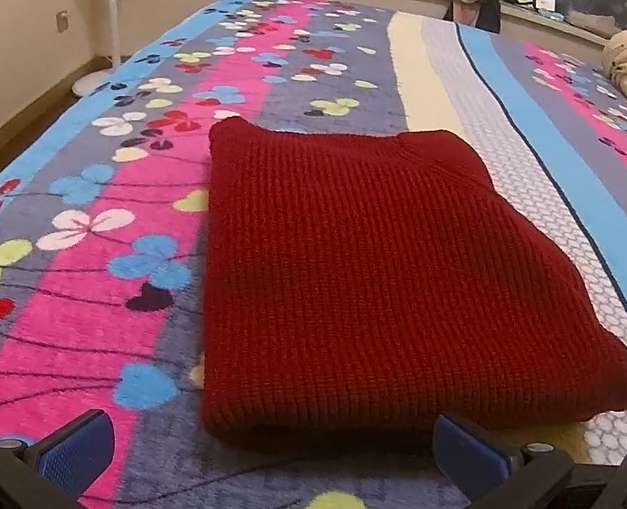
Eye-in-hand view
<question>80 centimetres: is the flowered striped bedspread at pixel x=79, y=264 farther than that from the camera? True or false?</question>
<answer>false</answer>
<question>Distance of the dark red knitted garment at pixel x=376, y=278 from the lens (cm)? Say it as you would aloud.</question>
<answer>twenty-eight centimetres</answer>
<question>For this image, determine the depth of the surface at x=191, y=186. (Unit: cm) Say it as you would aloud.</question>
<answer>forty-seven centimetres</answer>
<question>which of the surface at x=414, y=147 and the surface at x=502, y=277 does the camera see from farther away</question>
<answer>the surface at x=414, y=147</answer>
<question>Where along the depth axis is the surface at x=360, y=36, counting from the camera (cm)? Say it as you would aloud.</question>
<answer>one hundred eight centimetres</answer>
<question>How far away does the surface at x=373, y=471 sit from the point where this was shot (cm)? Say it as you would aloud.</question>
<answer>twenty-five centimetres</answer>
<question>Can you see whether the surface at x=38, y=210 or the surface at x=297, y=278 is farther from the camera?</question>
<answer>the surface at x=38, y=210</answer>
